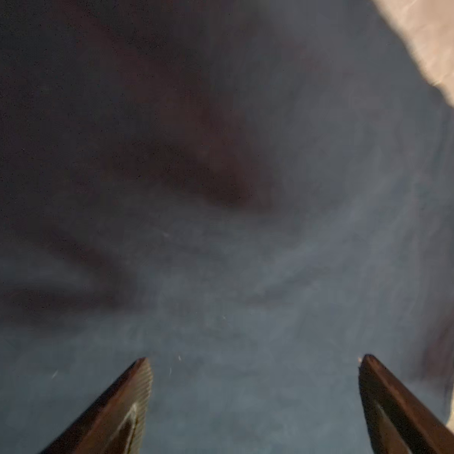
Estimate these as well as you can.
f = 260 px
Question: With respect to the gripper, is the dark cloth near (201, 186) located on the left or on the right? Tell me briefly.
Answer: Left, I think.

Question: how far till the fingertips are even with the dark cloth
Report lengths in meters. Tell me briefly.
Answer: 0.063 meters from the fingertips.

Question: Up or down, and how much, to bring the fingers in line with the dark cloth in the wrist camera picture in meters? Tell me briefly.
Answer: 0.046 meters up in the wrist view.

